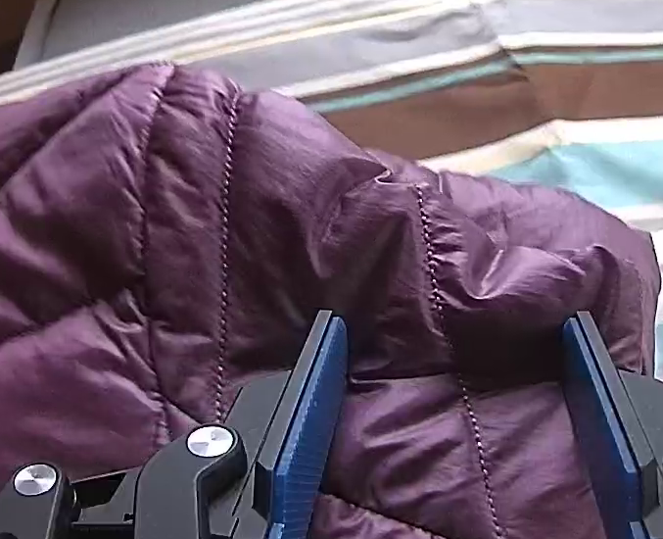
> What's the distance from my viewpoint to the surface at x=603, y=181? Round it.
27 centimetres
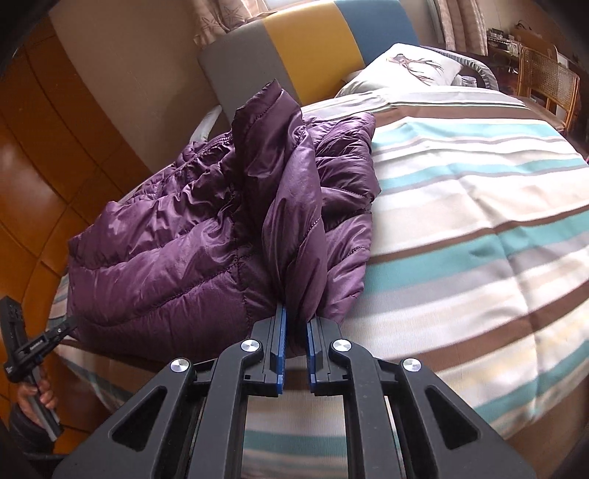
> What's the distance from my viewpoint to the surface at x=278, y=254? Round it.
11 centimetres
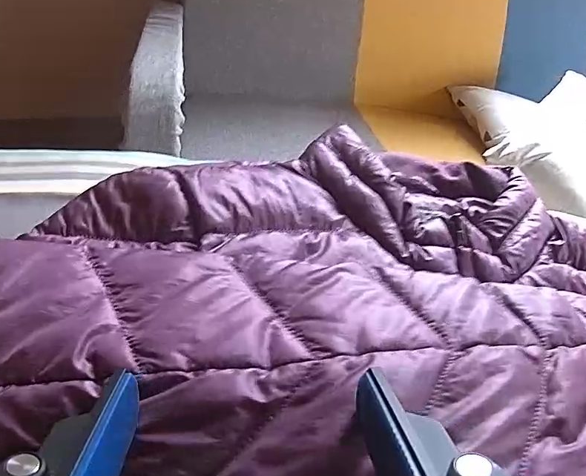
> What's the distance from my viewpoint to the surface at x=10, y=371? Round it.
12 centimetres
